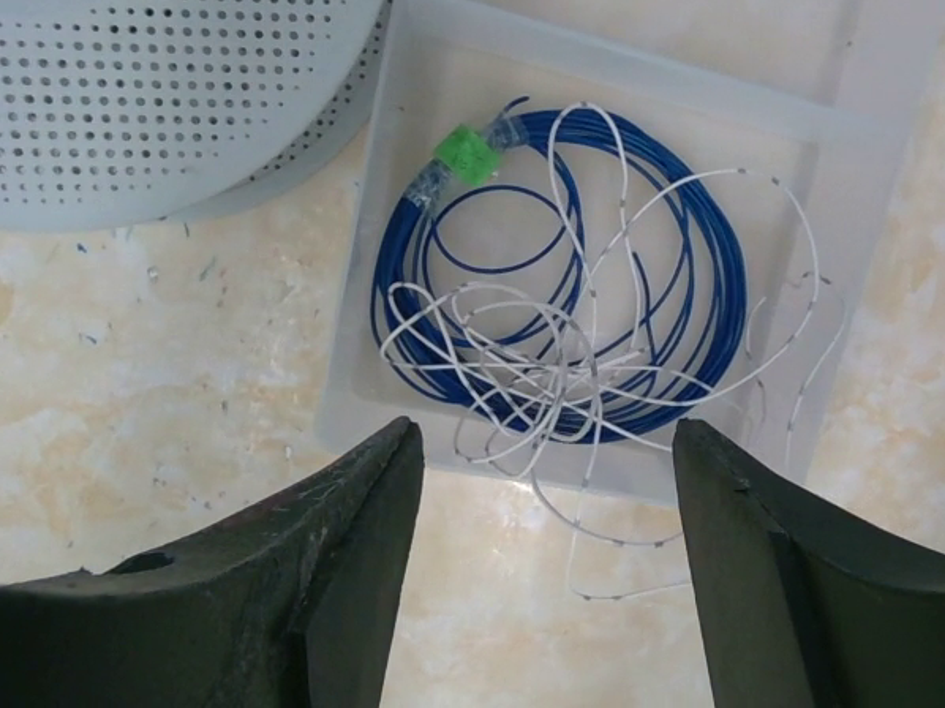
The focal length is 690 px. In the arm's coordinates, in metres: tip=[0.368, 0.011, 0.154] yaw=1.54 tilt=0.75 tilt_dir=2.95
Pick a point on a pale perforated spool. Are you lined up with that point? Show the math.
Pale perforated spool: pixel (97, 114)
Going straight down, the gripper lands at: (507, 342)
Gap right in the image ~ -0.116 m
Gap up in the image ~ 0.073 m
Image right, in the arm's axes = (cos(yaw), sin(yaw)) = (cos(1.54), sin(1.54)) = (0.031, 1.000)
Image up, in the arm's axes = (-sin(yaw), cos(yaw)) = (-1.000, 0.031)
Move = gap right * image right + gap up * image up = -0.116 * (0.031, 1.000) + 0.073 * (-1.000, 0.031) = (-0.077, -0.114) m
Target = tip + move = (0.368, 0.011) + (-0.077, -0.114) = (0.291, -0.103) m
Distance to move = sqrt((-0.077)**2 + (-0.114)**2) = 0.138 m
Lined up (within 0.02 m)? 0.138 >= 0.02, so no
